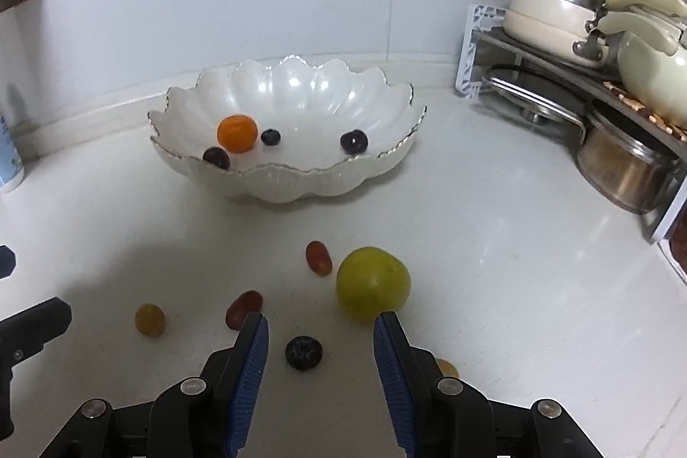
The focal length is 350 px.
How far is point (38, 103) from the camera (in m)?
0.367
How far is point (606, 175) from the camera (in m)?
0.329
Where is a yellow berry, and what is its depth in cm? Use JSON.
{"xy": [149, 319], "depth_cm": 20.6}
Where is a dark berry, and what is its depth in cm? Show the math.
Position in the image: (303, 351)
Edge pixels: (285, 353), (323, 353)
Apparent size = 323 - 285 = 38 px
Real size ≈ 2.3 cm
Distance = focal length × real size / apparent size = 350 × 2.3 / 38 = 21.2 cm
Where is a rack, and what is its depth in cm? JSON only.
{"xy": [590, 89], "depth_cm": 29.7}
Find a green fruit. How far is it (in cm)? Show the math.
Position in the image: (373, 284)
Edge pixels: (352, 319), (390, 253)
Apparent size = √((390 - 352)² + (319 - 253)²) = 76 px
Real size ≈ 4.8 cm
Distance = focal length × real size / apparent size = 350 × 4.8 / 76 = 22.1 cm
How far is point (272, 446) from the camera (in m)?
0.165
